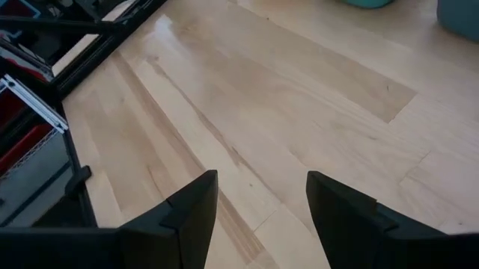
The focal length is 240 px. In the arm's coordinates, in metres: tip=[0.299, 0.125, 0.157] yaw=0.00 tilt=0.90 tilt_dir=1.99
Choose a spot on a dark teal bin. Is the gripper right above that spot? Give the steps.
Dark teal bin: pixel (458, 11)
Spot straight below the gripper: (325, 217)
Error right in the image ~ 0.159 m
Error up in the image ~ 0.188 m
Image right, in the arm's axes = (cos(yaw), sin(yaw)) = (cos(0.00), sin(0.00)) = (1.000, 0.000)
Image up, in the arm's axes = (-sin(yaw), cos(yaw)) = (0.000, 1.000)
Move = error right * image right + error up * image up = 0.159 * (1.000, 0.000) + 0.188 * (0.000, 1.000) = (0.159, 0.188) m
Goal = tip + move = (0.299, 0.125) + (0.159, 0.188) = (0.458, 0.313) m
Distance to move = sqrt(0.159**2 + 0.188**2) = 0.246 m
Lined up (within 0.02 m)? 0.246 >= 0.02, so no
